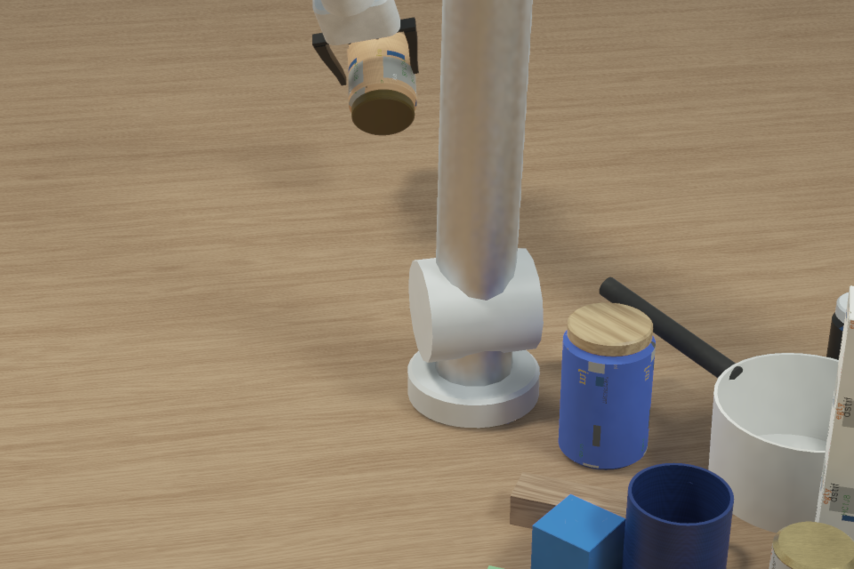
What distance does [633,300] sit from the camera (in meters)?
1.504

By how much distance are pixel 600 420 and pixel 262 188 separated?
0.771 meters

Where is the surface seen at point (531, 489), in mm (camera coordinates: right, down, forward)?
(96, 187, 1365)

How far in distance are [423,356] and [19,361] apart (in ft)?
1.500

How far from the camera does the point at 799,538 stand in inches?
45.54

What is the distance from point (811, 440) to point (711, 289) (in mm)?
326

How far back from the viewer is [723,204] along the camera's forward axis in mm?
1974

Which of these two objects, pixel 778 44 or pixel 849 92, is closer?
pixel 849 92

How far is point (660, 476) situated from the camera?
1.280 metres

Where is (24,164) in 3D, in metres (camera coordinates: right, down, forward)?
(-0.566, -0.168, 2.098)

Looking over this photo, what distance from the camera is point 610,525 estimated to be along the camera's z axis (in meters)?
1.275

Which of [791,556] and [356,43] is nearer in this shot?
[791,556]

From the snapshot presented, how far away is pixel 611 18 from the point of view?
8.728 feet

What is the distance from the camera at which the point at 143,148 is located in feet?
7.044

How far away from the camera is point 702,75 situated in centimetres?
240.4

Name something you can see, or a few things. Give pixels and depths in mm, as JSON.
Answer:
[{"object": "pot", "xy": [765, 410], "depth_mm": 1478}, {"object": "mug", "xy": [677, 504], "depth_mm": 1295}]

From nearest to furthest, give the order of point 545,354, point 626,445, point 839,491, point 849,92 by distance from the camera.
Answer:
point 839,491
point 626,445
point 545,354
point 849,92

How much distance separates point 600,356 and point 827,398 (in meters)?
0.248
